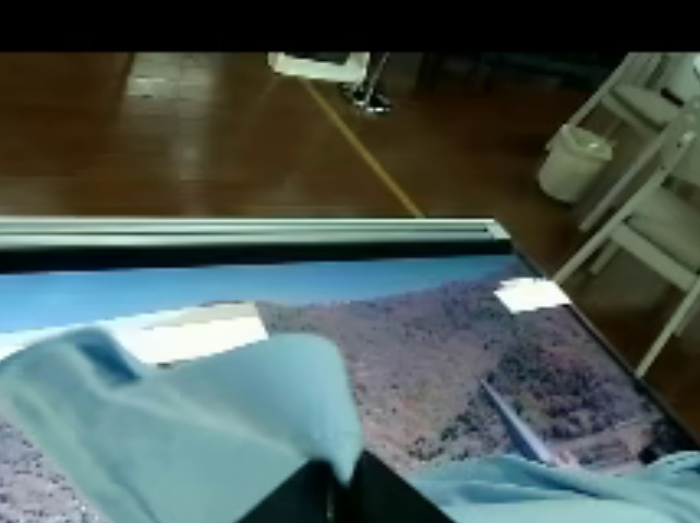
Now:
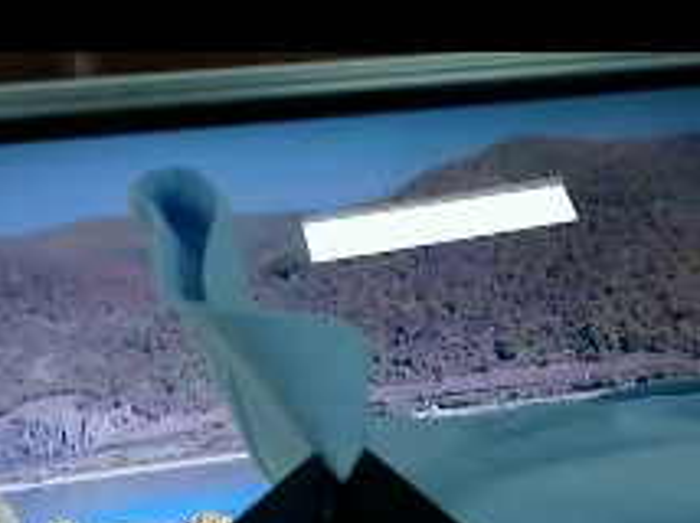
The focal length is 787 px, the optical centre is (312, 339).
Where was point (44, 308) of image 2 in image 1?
out of view
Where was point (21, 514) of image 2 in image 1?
out of view
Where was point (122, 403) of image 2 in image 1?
out of view
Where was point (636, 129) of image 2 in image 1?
[315, 310]
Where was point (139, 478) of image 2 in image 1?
out of view
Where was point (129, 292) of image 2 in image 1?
out of view
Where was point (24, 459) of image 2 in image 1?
out of view
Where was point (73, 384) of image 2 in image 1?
out of view
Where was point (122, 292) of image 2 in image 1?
out of view
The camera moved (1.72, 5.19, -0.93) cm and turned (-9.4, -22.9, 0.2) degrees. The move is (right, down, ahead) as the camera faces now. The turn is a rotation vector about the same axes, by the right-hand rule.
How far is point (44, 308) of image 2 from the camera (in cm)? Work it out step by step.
In image 1: out of view, so can't triangulate
Estimated depth ~ 79.9 cm
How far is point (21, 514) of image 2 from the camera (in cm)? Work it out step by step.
In image 1: out of view, so can't triangulate
Estimated depth ~ 65.8 cm
